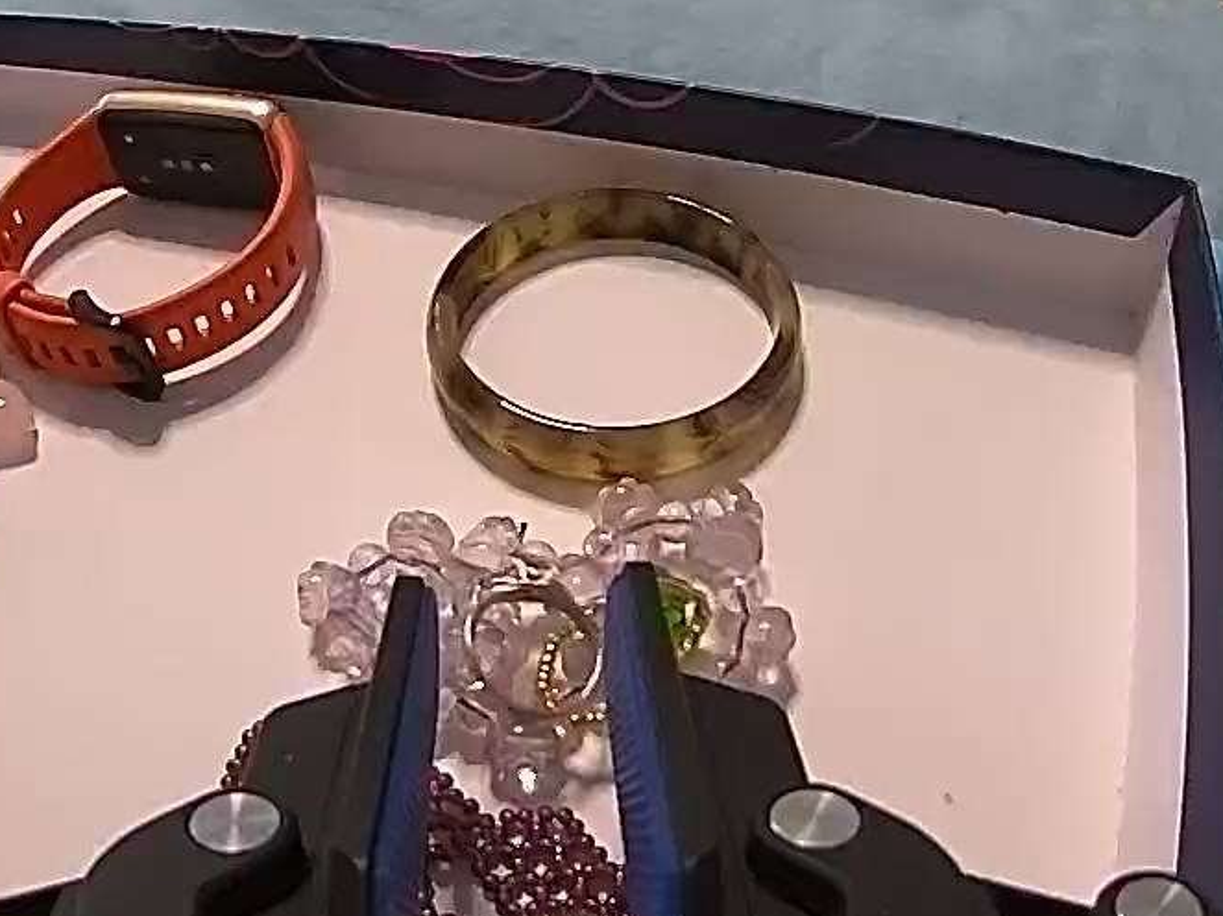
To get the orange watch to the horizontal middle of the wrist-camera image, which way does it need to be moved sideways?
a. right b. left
a.
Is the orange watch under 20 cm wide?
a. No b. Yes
b.
